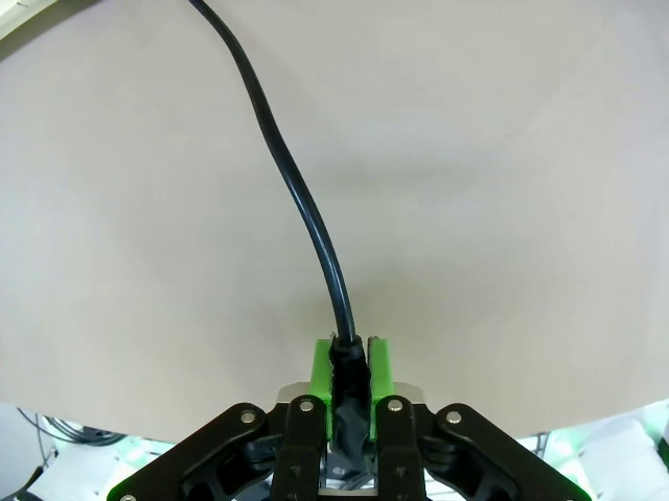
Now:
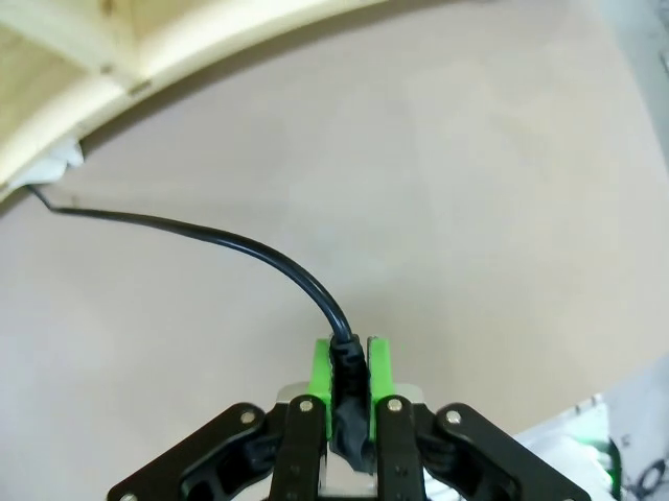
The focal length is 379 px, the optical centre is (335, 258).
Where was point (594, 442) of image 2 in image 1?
[654, 434]
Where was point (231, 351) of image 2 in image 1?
[449, 237]
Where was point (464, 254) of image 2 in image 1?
out of view
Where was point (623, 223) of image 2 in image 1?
out of view
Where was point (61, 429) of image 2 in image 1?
[107, 311]
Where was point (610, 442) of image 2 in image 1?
[663, 438]
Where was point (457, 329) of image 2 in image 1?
[662, 277]
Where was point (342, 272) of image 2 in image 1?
[597, 181]
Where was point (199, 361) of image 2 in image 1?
[397, 242]
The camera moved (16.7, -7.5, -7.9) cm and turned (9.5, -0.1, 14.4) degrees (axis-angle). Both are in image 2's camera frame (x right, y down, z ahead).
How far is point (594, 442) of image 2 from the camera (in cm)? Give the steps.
In image 1: (654, 434)
Lens distortion: too large to triangulate
Depth by eye ~ 42.6 cm
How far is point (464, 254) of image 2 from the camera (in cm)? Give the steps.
In image 1: out of view, so can't triangulate
Depth by eye ~ 30.3 cm
